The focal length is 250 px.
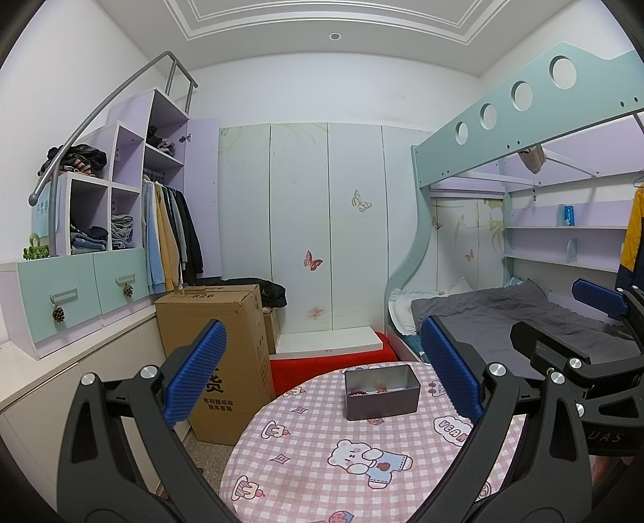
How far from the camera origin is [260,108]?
1.566 m

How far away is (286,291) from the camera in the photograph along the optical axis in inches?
63.90

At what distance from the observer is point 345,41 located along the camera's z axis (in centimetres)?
144.2

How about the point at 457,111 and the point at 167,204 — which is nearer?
the point at 167,204

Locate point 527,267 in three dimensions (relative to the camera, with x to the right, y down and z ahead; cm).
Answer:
(163.6, 15.9, 150.5)

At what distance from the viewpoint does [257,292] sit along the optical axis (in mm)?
1172

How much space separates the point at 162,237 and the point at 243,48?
155.8 centimetres

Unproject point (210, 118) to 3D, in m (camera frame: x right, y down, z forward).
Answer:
(-0.797, -0.909, 1.448)

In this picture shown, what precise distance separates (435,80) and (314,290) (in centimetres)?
203.6

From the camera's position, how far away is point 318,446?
0.325 meters

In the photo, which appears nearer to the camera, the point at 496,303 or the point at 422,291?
the point at 496,303

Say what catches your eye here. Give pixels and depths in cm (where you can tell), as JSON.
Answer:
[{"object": "grey metal tin", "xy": [380, 392]}, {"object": "pink checked cloth", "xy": [322, 454], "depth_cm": 30.5}, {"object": "cardboard box", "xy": [243, 362], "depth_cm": 92.0}]

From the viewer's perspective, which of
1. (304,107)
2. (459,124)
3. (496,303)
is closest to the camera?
(459,124)

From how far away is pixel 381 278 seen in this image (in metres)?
1.668

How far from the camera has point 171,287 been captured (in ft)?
3.521

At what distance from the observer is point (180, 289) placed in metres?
1.157

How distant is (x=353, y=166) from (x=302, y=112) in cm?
54.6

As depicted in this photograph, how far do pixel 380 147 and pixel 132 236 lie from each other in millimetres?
1633
